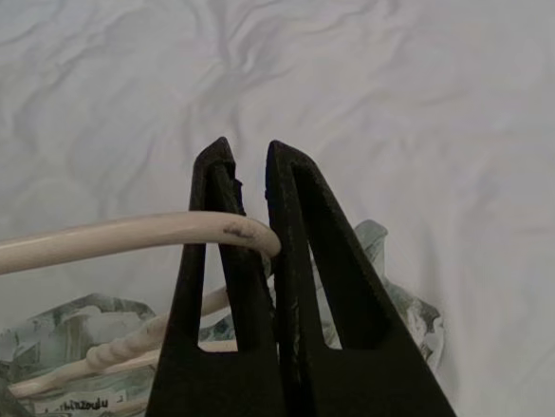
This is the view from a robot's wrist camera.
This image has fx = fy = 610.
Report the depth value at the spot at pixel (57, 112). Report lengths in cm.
53.0

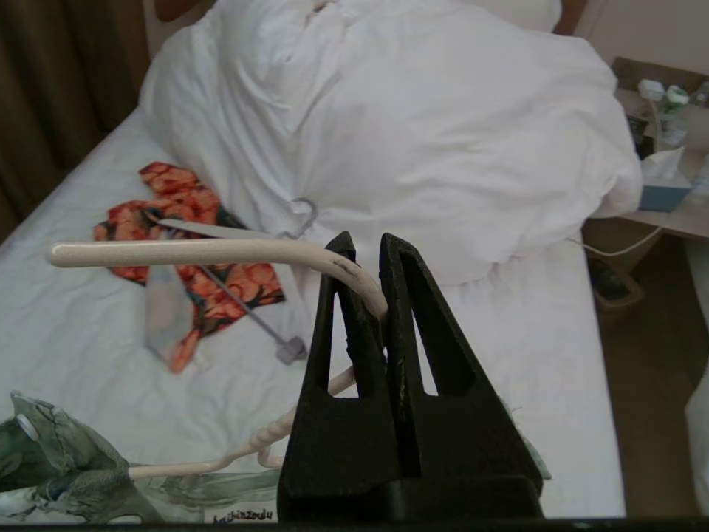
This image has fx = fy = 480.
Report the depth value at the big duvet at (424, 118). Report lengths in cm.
84.1

